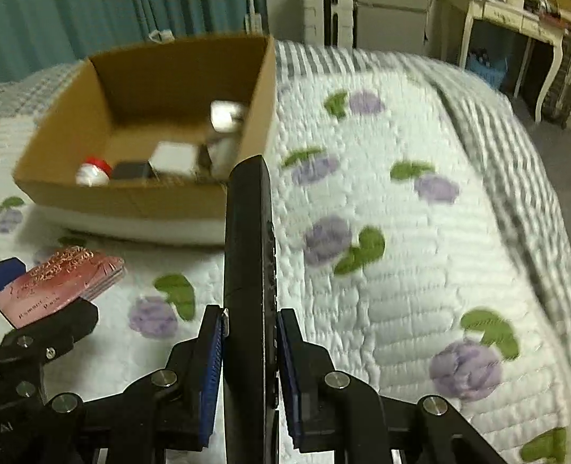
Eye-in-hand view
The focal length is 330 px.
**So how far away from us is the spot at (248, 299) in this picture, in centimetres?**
10.5

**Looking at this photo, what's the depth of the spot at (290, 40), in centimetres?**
192.9

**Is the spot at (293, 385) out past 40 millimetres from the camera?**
yes

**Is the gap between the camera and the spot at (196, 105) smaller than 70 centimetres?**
yes

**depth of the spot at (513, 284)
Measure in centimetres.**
20.1

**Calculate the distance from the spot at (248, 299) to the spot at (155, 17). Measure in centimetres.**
242.5

